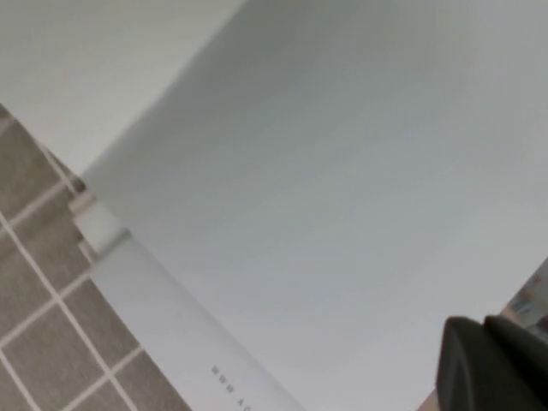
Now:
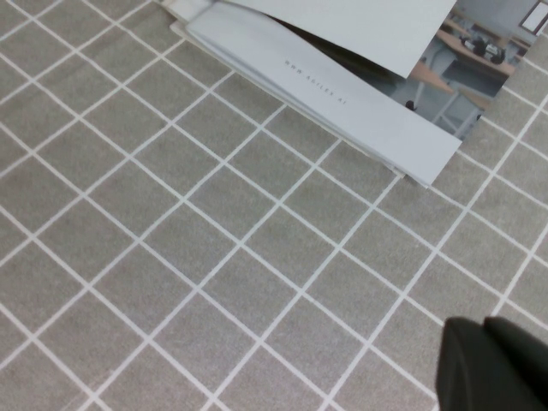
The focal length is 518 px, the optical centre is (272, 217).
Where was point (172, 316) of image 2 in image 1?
out of view
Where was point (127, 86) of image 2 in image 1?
[2, 349]
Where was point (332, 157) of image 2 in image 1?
out of view
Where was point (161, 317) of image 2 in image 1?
out of view
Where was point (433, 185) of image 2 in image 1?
out of view
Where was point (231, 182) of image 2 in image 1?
out of view
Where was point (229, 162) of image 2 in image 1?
out of view
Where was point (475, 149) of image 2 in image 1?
out of view
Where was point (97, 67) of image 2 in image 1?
out of view
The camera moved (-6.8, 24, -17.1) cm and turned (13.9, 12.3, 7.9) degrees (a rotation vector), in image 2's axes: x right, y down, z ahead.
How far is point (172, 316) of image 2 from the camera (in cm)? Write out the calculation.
In image 1: out of view, so can't triangulate
Estimated depth ≈ 30.4 cm
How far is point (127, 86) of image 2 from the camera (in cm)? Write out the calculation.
In image 1: (2, 349)
Lens distortion: small
Without the rotation = (2, 349) rotated by (-13.9, -12.3, -7.9) degrees = (-168, 588)
Shift in y = 588 - 86 = 502 px
Pixels from centre = 588 - 217 = 371 px
Depth = (focal length * move down - pixels from centre * move ahead) / shift = (518 * 24 - 371 * (-17.1)) / 502 = (12432 - (-6344.1)) / 502 = 18776.1 / 502 = 37.4 cm
